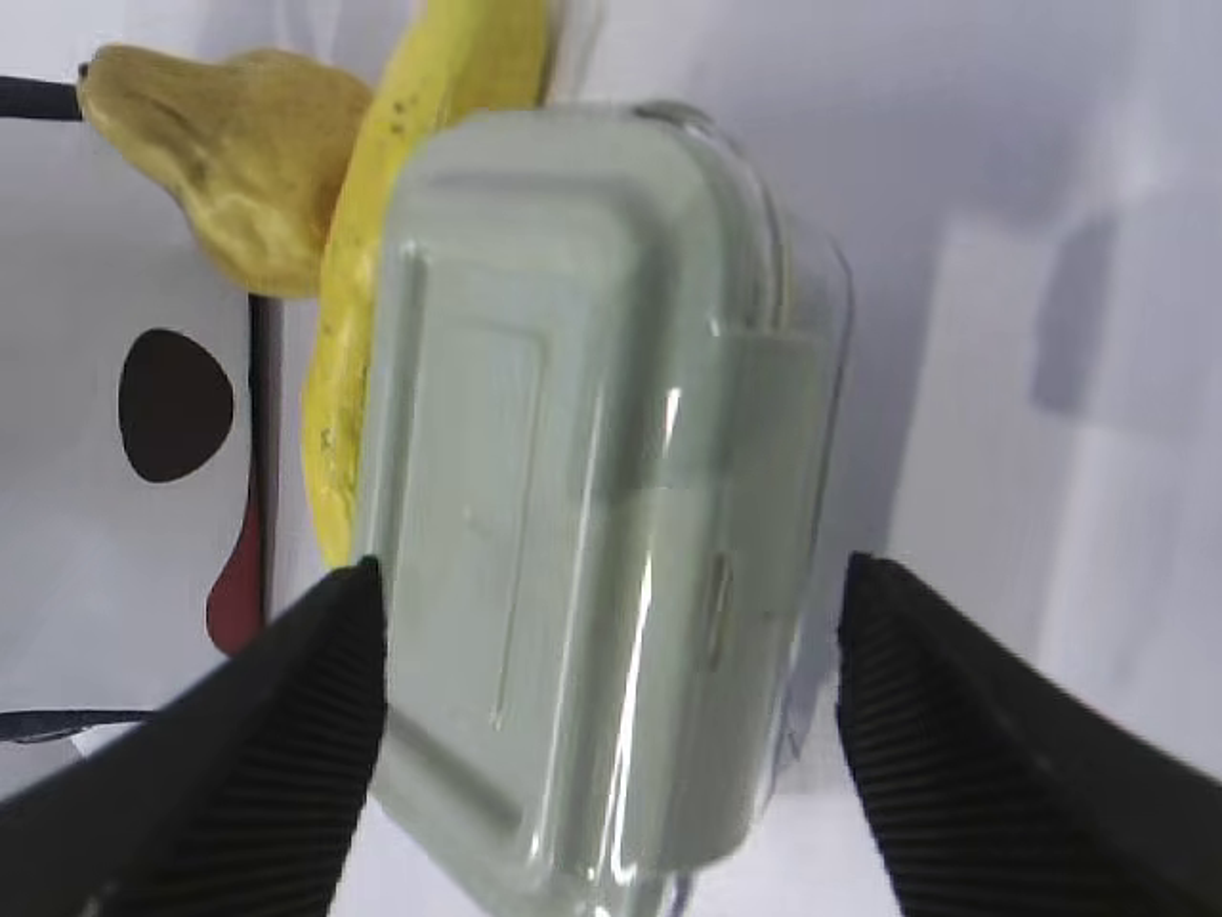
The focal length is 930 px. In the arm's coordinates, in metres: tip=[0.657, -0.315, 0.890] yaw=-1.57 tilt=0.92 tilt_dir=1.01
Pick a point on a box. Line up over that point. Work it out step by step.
Box: pixel (573, 440)
Where the gripper would land: (767, 589)
Error right in the picture ≈ -0.026 m
Error up in the picture ≈ 0.024 m
Picture right, in the arm's axes = (cos(yaw), sin(yaw)) = (cos(-1.57), sin(-1.57)) = (0.001, -1.000)
Picture up, in the arm's axes = (-sin(yaw), cos(yaw)) = (1.000, 0.001)
Move = error right × picture right + error up × picture up = -0.026 × (0.001, -1.000) + 0.024 × (1.000, 0.001) = (0.024, 0.026) m
Goal = tip + move = (0.657, -0.315) + (0.024, 0.026) = (0.681, -0.289) m
Distance to move = √(0.024² + 0.026²) = 0.035 m
Already lined up (within 0.02 m)? 0.035 ≥ 0.02, so no
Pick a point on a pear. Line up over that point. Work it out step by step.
Pear: pixel (230, 153)
Where the gripper would land: (767, 589)
Error right in the picture ≈ -0.180 m
Error up in the picture ≈ 0.105 m
Picture right, in the arm's axes = (cos(yaw), sin(yaw)) = (cos(-1.57), sin(-1.57)) = (0.001, -1.000)
Picture up, in the arm's axes = (-sin(yaw), cos(yaw)) = (1.000, 0.001)
Move = error right × picture right + error up × picture up = -0.180 × (0.001, -1.000) + 0.105 × (1.000, 0.001) = (0.105, 0.180) m
Goal = tip + move = (0.657, -0.315) + (0.105, 0.180) = (0.762, -0.135) m
Distance to move = √(0.105² + 0.180²) = 0.208 m
Already lined up (within 0.02 m)? 0.208 ≥ 0.02, so no
